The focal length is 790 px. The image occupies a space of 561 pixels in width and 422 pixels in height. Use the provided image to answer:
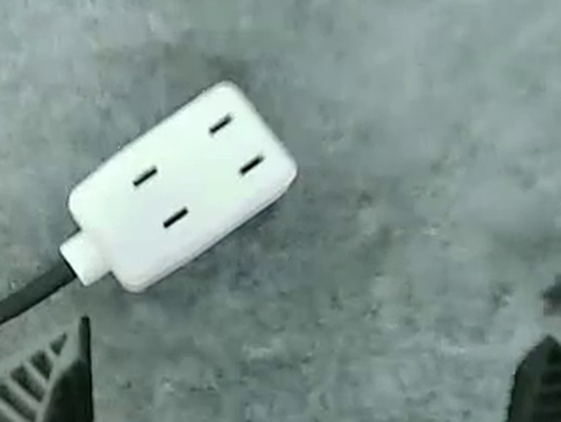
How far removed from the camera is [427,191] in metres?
0.21

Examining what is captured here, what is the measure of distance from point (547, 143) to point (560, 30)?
1.29 inches

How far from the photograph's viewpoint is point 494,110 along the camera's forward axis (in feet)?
0.73

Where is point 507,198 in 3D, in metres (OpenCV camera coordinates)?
(0.058, -0.003, 0.218)

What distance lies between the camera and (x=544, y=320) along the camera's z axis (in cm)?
21.2

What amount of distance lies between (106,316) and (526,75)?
0.13 metres

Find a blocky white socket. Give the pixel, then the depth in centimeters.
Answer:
(180, 184), 18.5 centimeters

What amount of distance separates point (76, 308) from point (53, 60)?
0.07 meters

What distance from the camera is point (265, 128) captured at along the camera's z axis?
19.3 centimetres

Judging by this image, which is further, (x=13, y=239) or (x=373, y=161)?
(x=373, y=161)

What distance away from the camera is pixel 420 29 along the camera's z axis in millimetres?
224

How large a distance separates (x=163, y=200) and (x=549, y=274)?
10.2 cm

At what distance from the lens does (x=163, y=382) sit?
0.634 feet

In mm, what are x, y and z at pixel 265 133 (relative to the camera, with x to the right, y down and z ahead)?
(-4, -19, 192)

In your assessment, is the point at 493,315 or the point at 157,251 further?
the point at 493,315

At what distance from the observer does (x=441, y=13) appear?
226 millimetres

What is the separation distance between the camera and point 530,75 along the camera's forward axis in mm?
226
